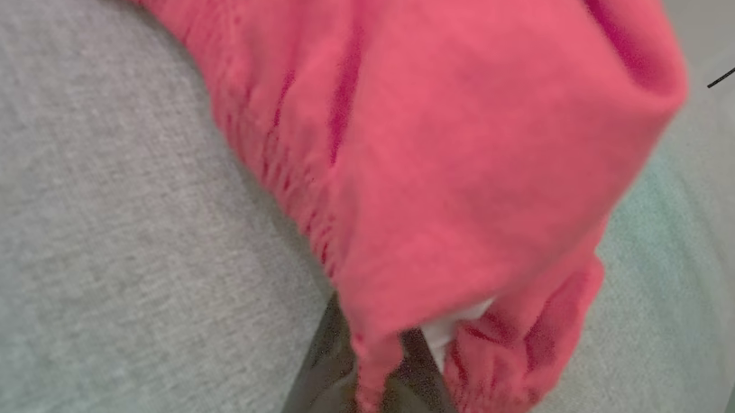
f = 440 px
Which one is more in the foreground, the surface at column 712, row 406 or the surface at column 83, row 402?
The surface at column 83, row 402
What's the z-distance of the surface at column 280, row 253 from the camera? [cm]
10.1 centimetres
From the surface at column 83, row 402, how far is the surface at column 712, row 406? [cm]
24.3 centimetres
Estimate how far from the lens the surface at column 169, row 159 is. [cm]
9.8 centimetres
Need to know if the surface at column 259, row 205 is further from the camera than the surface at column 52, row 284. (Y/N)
Y
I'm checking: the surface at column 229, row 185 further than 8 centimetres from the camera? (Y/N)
Y
